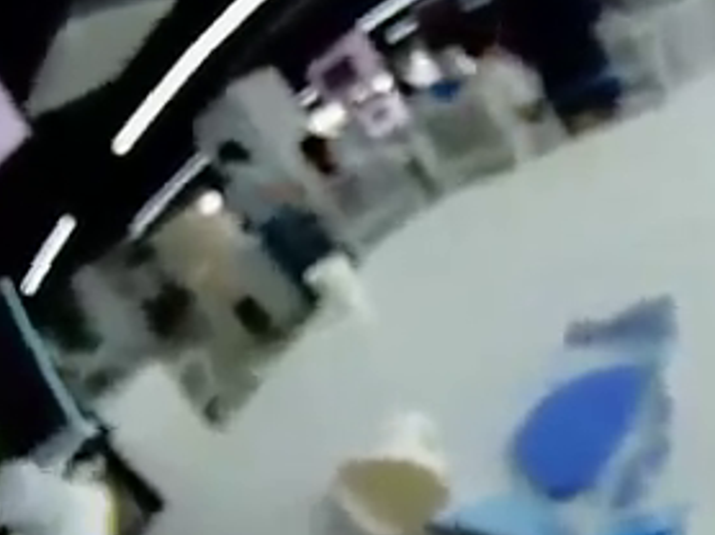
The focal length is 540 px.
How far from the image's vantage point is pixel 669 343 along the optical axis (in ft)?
1.06

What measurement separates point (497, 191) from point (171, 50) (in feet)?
12.57

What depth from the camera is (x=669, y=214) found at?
1.685 feet

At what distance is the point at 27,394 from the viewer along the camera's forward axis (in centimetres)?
71.6

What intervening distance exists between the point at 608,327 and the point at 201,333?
4.63m

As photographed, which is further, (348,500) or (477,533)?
(348,500)

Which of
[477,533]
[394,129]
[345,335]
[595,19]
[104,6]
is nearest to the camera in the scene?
[477,533]

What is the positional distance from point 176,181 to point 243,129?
76.4cm

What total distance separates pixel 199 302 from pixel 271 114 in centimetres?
178.1

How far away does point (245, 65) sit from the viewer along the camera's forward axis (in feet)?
15.42

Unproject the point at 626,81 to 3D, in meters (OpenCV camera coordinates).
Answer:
(1.298, -0.989, 2.407)

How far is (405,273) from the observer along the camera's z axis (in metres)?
0.92

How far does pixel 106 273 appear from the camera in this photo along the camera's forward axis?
4.62 metres

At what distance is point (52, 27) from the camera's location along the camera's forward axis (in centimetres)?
257.7

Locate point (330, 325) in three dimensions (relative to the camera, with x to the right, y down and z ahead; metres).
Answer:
(-0.046, 0.098, 0.929)

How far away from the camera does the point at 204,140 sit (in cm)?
472.6

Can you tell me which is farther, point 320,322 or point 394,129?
point 394,129

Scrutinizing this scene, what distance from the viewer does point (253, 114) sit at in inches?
184.28

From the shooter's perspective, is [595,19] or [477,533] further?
[595,19]

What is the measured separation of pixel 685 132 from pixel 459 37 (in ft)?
9.04

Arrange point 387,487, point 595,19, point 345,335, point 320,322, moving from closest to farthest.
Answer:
point 387,487
point 345,335
point 320,322
point 595,19

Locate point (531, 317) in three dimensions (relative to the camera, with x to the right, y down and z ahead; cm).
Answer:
(16.8, 4.7, 51.1)

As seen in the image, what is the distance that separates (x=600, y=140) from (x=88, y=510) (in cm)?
100.6
